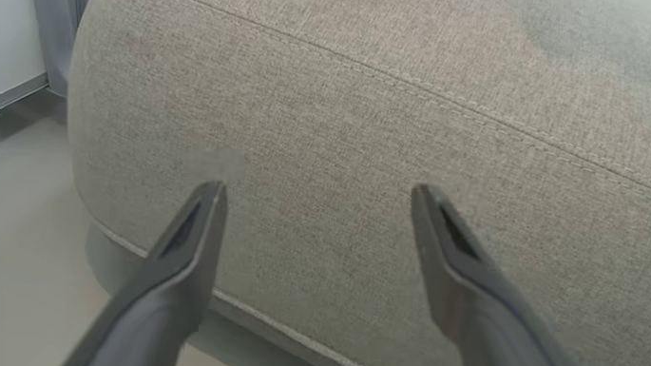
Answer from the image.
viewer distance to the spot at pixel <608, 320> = 25.3 cm
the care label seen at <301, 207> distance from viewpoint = no care label visible
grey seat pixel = <456, 131>
